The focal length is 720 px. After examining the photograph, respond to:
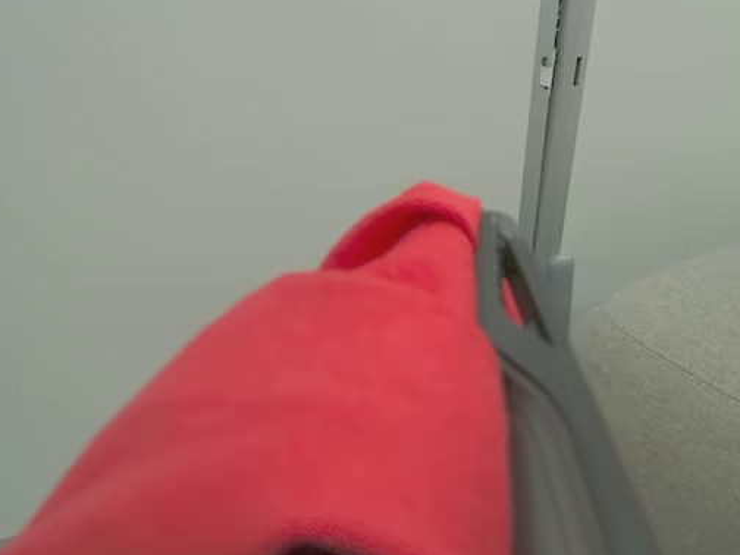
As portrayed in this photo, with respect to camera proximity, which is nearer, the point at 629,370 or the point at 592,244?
the point at 629,370

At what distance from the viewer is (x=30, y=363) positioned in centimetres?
65.5

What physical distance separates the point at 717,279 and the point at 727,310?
5.2 cm

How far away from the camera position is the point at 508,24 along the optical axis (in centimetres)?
73.8

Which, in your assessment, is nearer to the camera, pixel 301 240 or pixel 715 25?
pixel 301 240

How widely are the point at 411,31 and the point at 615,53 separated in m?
0.297

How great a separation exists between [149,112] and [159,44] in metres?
0.057

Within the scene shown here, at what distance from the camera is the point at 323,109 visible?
680 mm

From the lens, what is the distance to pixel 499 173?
0.820 meters

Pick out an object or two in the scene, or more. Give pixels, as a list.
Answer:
- red garment [300,455]

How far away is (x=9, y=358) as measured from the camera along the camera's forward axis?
0.645m

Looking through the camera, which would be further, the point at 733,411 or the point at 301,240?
the point at 301,240

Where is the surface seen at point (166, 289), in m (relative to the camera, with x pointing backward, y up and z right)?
(-0.686, -0.009, -0.184)

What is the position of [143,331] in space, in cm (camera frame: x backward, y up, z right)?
(-69.3, -4.7, -20.5)

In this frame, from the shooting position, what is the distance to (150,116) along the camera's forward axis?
611mm

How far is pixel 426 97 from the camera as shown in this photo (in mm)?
730

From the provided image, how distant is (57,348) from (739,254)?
63.2 centimetres

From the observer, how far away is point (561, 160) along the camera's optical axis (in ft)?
2.816
